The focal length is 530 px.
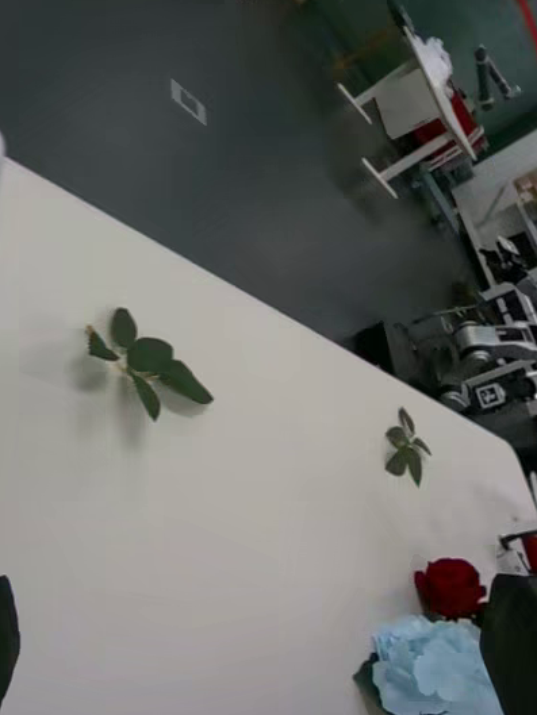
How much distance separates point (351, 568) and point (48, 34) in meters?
2.059

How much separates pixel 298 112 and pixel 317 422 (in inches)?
141.99

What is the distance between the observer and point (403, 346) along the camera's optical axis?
2.846 metres

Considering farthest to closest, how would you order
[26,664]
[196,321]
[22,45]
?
[22,45] > [196,321] > [26,664]

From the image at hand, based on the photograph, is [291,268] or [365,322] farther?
[365,322]

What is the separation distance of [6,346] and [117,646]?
20.7 centimetres

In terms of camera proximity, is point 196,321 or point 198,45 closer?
point 196,321

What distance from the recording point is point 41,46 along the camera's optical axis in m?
1.753

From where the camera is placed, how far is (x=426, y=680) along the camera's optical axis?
20.11 inches

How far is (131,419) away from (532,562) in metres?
0.839

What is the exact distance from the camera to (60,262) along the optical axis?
16.52 inches

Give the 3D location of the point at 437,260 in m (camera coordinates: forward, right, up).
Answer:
(5.333, 1.699, 0.986)

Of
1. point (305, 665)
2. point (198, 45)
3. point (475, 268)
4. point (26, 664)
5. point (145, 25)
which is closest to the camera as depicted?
point (26, 664)

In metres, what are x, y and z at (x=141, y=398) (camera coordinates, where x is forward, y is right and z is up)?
(0.392, -0.094, -0.030)

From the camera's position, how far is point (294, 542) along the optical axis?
1.699 ft

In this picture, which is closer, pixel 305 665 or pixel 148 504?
pixel 148 504

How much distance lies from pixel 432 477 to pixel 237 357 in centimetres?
46.0

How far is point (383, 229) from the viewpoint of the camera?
4214mm

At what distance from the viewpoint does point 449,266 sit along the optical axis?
564.5 cm

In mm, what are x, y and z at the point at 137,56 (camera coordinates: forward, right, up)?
(2244, -578, 1335)

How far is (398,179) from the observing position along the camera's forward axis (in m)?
5.500

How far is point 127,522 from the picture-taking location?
0.378 metres

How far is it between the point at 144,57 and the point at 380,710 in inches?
99.98
